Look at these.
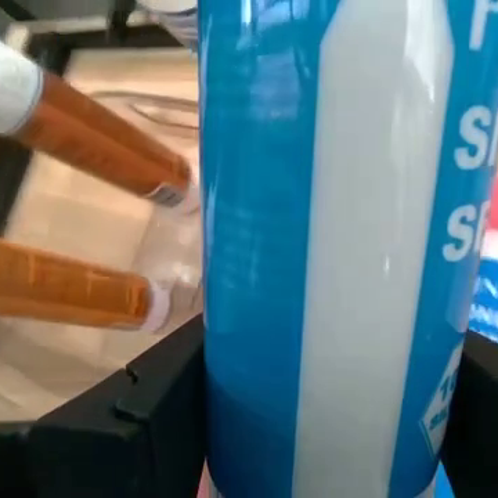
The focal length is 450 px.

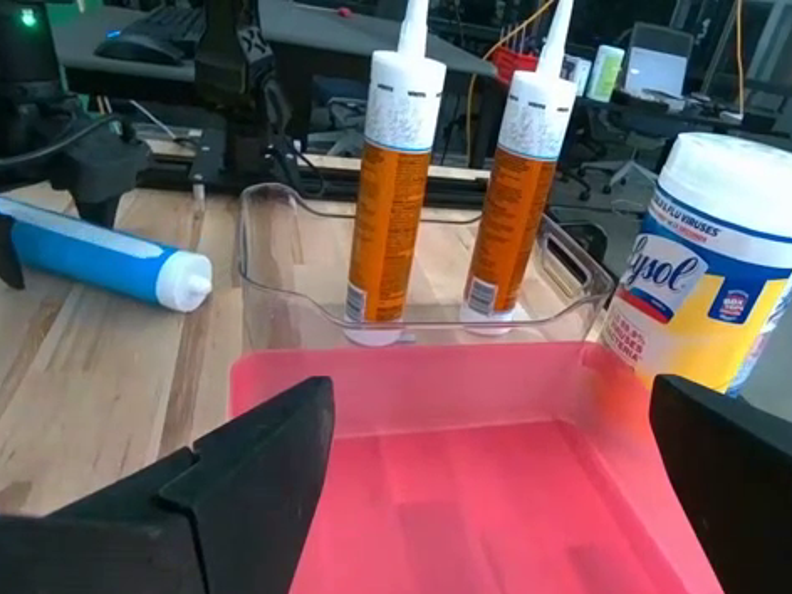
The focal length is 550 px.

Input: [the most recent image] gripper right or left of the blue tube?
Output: right
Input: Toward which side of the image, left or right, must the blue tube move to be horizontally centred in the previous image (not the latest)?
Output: left
